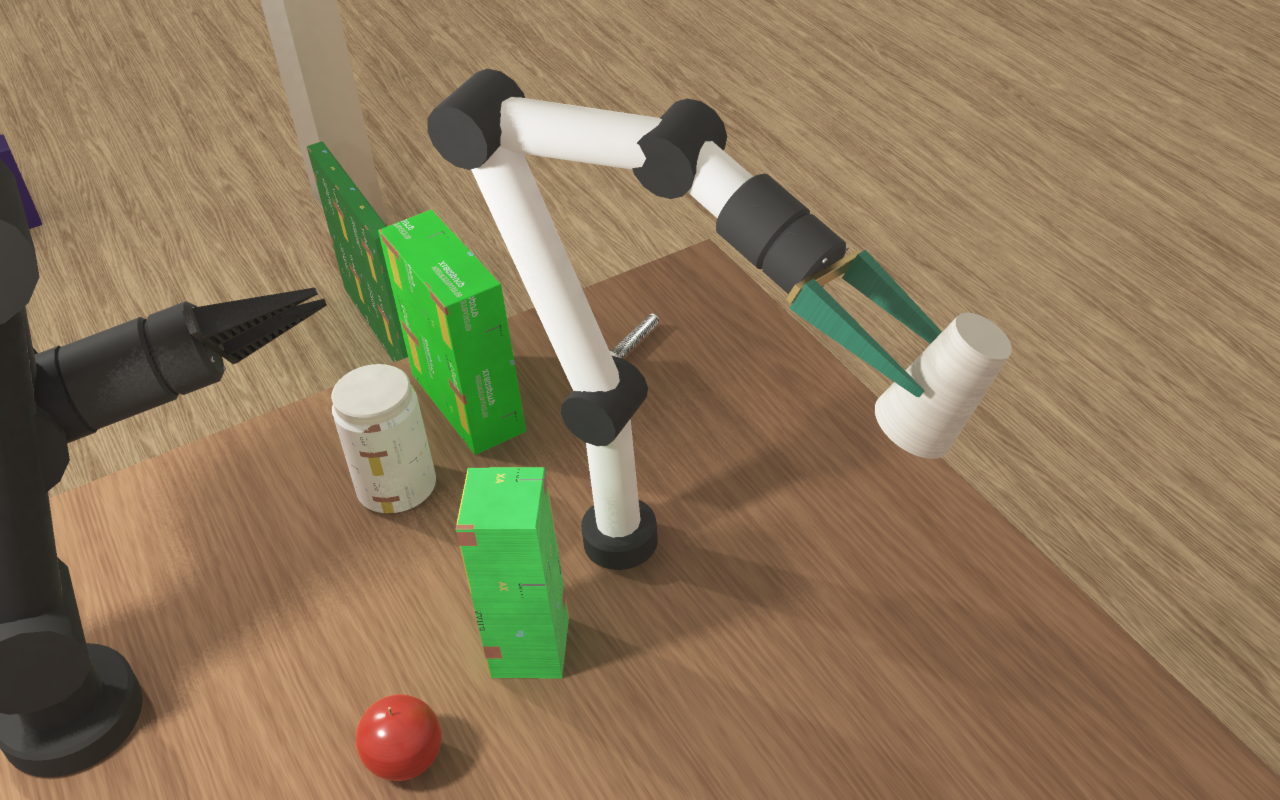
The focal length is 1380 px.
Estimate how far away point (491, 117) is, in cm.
109.4
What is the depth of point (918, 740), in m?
1.218
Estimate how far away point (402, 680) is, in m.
1.303
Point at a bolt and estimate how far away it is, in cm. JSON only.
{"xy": [635, 336], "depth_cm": 162.2}
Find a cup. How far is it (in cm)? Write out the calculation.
Position in the image: (945, 386)
Edges: (899, 446), (984, 318)
Size in the image = √((984 − 899)² + (446 − 318)²) = 154 px
True size ≈ 11.7 cm
Depth = focal length × true size ÷ size in the image = 1380 × 11.7 ÷ 154 = 104.8 cm
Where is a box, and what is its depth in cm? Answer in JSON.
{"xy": [514, 571], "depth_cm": 118.9}
